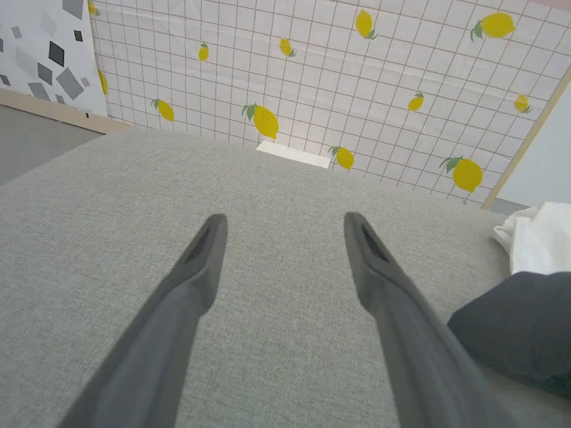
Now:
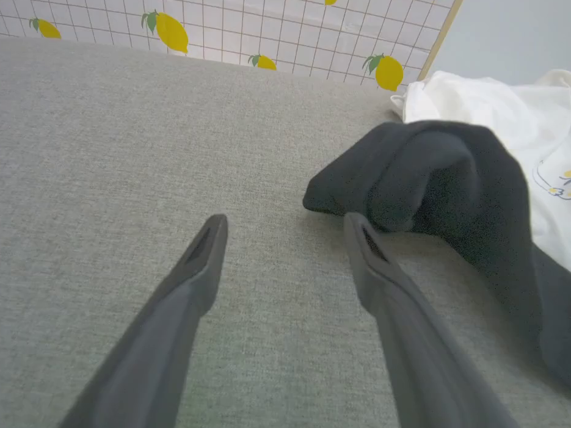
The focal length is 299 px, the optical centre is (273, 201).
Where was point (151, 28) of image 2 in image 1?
[249, 117]
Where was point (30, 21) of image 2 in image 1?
[153, 100]
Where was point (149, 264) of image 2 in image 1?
[293, 381]
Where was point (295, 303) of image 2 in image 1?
out of view
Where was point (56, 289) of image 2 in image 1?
[219, 393]
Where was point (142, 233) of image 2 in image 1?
[284, 347]
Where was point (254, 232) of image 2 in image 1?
[380, 362]
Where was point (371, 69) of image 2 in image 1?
[448, 169]
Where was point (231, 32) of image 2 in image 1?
[317, 125]
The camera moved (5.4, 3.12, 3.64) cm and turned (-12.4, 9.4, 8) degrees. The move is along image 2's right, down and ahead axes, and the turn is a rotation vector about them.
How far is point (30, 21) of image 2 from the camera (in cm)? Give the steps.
Match in image 1: (153, 100)
Lens distortion: too large to triangulate
Estimated depth: about 75.9 cm
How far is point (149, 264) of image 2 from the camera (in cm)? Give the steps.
Match in image 1: (293, 381)
Lens distortion: small
With the camera's turn undone = (293, 381) rotated by (12.4, -9.4, -8) degrees = (262, 301)
Parallax in x = 262 - 149 = 113 px
Pixels from centre = 262 - 273 = -11 px
Depth = (focal length * move right - pixels from centre * move ahead) / parallax = (299 * 5.4 - (-11) * 3.64) / 113 = (1614.6 - (-40.04)) / 113 = 1654.64 / 113 = 14.6 cm
